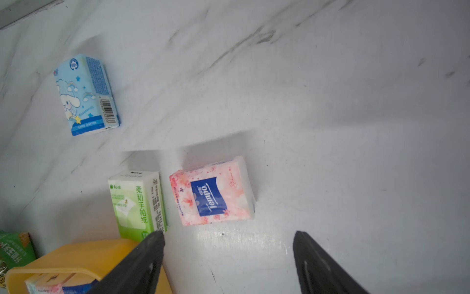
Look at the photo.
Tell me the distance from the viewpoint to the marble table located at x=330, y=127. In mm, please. about 138 millimeters
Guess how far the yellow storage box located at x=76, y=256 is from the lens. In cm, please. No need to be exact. about 20 centimeters
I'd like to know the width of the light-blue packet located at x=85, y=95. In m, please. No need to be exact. about 0.06 meters
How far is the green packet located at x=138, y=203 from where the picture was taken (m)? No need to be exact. about 0.18 meters
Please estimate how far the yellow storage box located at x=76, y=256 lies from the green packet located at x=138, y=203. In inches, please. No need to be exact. about 4 inches
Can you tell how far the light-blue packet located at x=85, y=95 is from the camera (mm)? about 175 millimeters
